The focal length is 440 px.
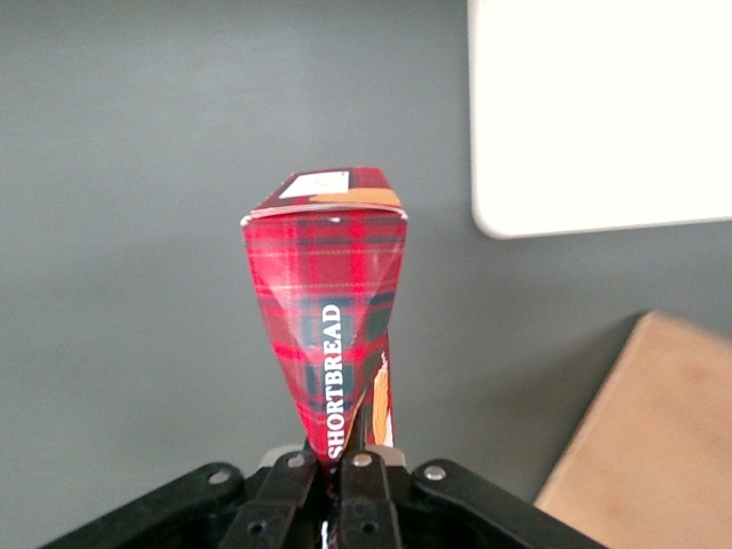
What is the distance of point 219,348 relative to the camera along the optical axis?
19.83 inches

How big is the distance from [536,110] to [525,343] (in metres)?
0.252

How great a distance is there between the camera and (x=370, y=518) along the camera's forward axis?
3.41 inches

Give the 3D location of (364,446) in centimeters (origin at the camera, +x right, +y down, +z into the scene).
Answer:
(-0.1, 5.0, 13.3)

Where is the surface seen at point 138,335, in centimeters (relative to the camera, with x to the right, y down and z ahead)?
(-25.9, 6.2, 49.7)

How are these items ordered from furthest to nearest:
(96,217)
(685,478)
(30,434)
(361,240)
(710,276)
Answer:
(30,434) > (710,276) > (96,217) > (685,478) > (361,240)

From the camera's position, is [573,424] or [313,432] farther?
[573,424]

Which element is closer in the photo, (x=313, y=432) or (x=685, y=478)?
(x=313, y=432)

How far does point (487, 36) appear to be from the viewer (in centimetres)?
41.8

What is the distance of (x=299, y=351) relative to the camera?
0.393 feet

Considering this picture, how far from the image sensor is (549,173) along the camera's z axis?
0.452m

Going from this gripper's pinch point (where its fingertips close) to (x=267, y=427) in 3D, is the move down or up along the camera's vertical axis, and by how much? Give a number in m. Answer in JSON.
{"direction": "down", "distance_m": 0.125}

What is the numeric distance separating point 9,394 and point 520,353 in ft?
1.953

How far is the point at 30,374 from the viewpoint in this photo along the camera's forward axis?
50.7 centimetres

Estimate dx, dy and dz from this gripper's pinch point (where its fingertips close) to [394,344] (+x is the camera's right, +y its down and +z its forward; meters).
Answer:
(0.040, 0.021, 0.344)

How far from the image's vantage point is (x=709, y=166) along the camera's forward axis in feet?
1.486

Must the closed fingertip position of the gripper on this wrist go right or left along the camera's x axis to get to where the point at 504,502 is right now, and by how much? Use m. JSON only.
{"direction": "right", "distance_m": 0.042}

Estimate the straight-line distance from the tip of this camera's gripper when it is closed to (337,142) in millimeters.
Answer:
340

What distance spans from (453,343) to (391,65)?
0.300 meters

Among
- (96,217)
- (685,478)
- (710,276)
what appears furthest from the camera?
(710,276)

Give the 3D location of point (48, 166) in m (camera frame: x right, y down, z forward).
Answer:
(-0.323, -0.115, 0.444)

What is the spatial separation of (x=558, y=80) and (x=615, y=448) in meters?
0.381

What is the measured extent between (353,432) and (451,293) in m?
0.374

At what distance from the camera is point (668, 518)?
1.266 feet

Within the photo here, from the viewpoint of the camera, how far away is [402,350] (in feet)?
1.670

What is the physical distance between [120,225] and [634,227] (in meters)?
0.543

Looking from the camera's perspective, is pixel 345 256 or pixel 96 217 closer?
pixel 345 256
